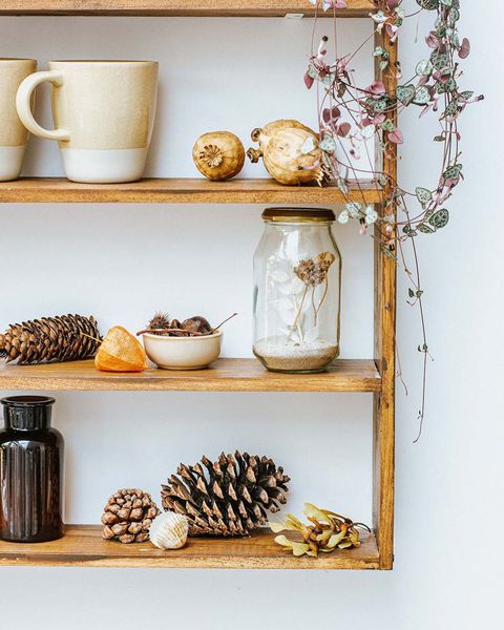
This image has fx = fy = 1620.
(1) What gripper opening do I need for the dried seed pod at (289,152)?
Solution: My estimate is 5 cm.
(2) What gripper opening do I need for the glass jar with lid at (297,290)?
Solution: My estimate is 6 cm.
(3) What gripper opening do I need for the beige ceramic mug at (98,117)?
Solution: My estimate is 10 cm.
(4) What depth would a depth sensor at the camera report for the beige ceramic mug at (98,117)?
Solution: Approximately 120 cm.
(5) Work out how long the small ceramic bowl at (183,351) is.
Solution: Roughly 6 cm at its longest.
